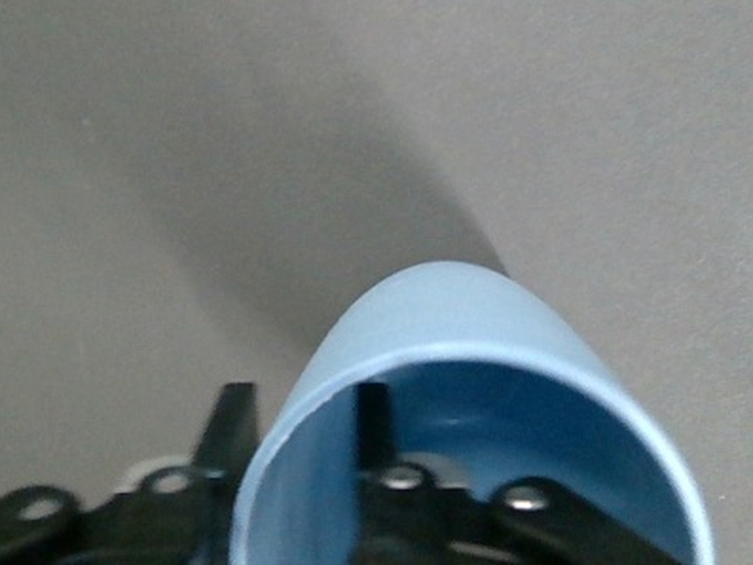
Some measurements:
Looking at this frame, how far are the fingertips from the light-blue cup? A rough figure will do. Don't use digits. eight centimetres
